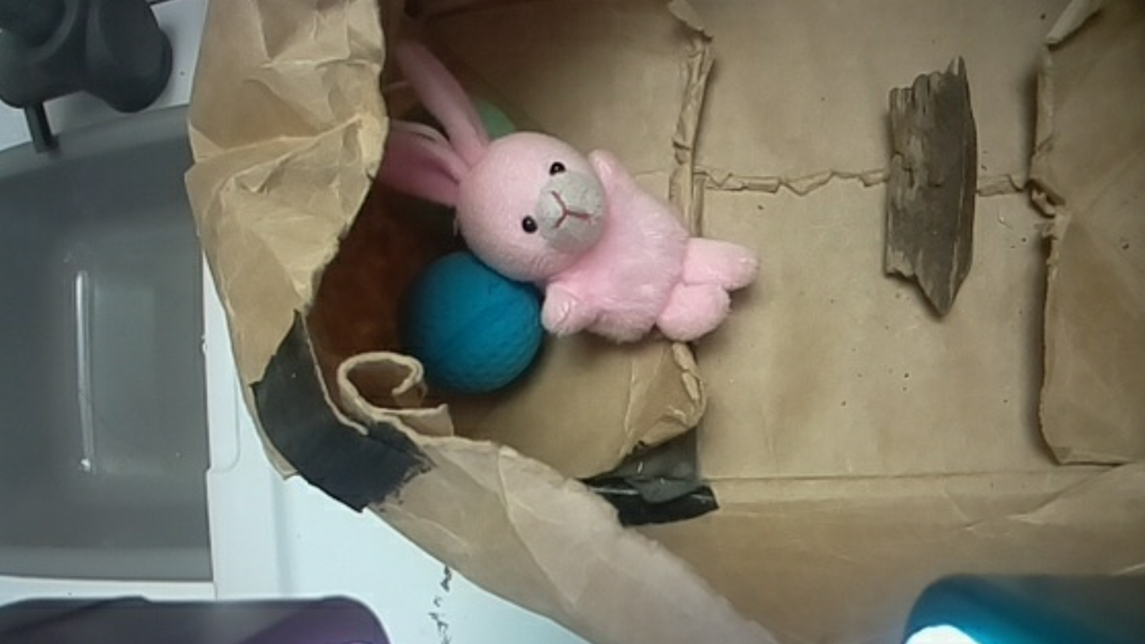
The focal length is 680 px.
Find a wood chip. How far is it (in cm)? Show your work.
Location: (934, 181)
Opposite edges: (927, 302), (934, 72)
Size in pixels = √((934 − 927)² + (302 − 72)²) = 230 px
Physical size ≈ 6.5 cm
Depth = focal length × physical size ÷ size in pixels = 680 × 6.5 ÷ 230 = 19.2 cm
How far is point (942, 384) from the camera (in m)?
0.20
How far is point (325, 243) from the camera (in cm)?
10.5
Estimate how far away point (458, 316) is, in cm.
18.2
